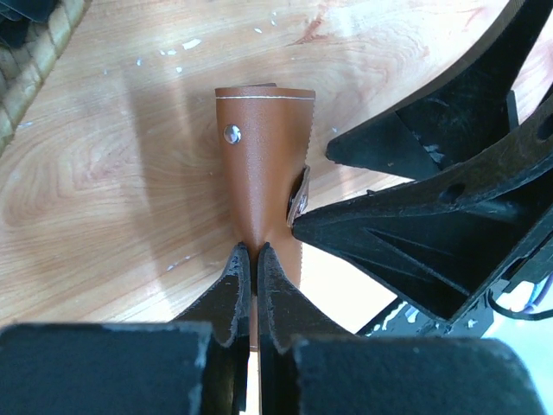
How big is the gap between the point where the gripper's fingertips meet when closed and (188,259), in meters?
0.049

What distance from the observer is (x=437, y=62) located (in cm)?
28.5

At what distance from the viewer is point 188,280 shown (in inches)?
7.27

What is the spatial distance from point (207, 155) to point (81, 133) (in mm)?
57

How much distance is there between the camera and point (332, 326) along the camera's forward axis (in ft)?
0.254

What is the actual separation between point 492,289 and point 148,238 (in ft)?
0.503

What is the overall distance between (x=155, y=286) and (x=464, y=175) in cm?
13.8

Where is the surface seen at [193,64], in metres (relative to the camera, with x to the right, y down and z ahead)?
(-0.038, -0.065, 0.170)

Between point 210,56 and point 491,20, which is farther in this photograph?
point 491,20

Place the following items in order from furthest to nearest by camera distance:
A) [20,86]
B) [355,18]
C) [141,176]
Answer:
[355,18] > [141,176] > [20,86]

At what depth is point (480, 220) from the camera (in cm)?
13.4

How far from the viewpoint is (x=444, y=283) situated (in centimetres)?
16.2

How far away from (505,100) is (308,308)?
15.2cm

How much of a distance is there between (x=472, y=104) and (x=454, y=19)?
153 mm

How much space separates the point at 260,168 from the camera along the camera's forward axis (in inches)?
5.23

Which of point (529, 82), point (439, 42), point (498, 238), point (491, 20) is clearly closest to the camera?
point (498, 238)

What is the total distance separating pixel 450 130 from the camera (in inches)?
7.51

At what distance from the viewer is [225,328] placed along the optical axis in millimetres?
73

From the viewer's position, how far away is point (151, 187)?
0.546 ft

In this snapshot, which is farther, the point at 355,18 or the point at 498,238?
the point at 355,18

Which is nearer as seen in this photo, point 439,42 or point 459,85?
point 459,85

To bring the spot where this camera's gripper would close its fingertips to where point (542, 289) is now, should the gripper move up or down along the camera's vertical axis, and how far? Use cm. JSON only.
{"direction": "down", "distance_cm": 8.4}

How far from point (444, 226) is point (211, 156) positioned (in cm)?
10.8

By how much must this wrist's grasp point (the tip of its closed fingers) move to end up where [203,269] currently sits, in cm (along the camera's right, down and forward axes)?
(-2.9, 1.3, 4.0)

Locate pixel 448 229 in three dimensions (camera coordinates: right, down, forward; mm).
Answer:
(64, 8, 142)

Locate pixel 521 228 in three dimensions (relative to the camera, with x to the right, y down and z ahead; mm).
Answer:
(76, 7, 119)

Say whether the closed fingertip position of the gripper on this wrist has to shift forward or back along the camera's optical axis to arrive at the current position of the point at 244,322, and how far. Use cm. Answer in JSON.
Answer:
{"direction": "back", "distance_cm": 7.1}
